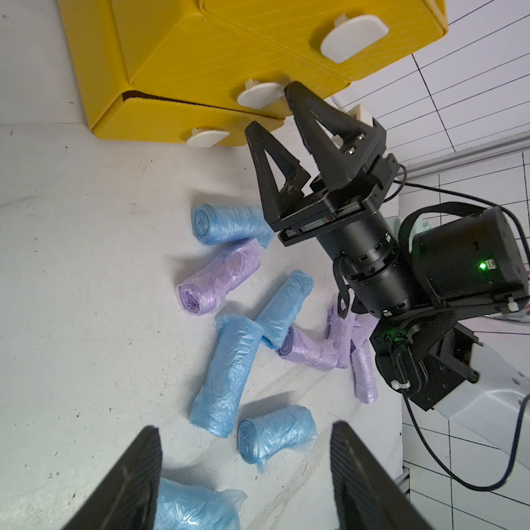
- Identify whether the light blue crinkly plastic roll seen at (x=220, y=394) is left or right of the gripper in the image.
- left
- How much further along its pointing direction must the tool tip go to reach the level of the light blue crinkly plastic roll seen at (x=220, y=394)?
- about 142 millimeters
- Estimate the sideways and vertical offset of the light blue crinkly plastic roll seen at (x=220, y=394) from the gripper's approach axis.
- 17 millimeters left and 146 millimeters down
